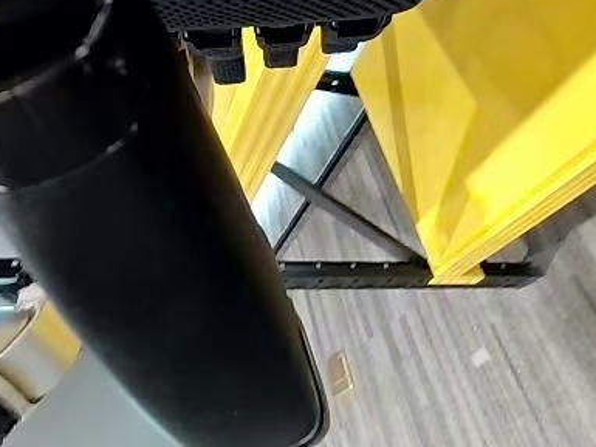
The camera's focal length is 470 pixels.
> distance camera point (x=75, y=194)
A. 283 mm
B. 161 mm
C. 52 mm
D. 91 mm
C
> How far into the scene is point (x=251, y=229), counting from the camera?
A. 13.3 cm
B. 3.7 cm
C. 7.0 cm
C
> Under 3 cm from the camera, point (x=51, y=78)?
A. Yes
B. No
B
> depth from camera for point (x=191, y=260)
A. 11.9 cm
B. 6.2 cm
B
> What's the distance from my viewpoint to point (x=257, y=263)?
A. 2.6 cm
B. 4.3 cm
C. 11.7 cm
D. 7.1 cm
D
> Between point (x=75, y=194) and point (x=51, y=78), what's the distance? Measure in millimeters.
13 mm
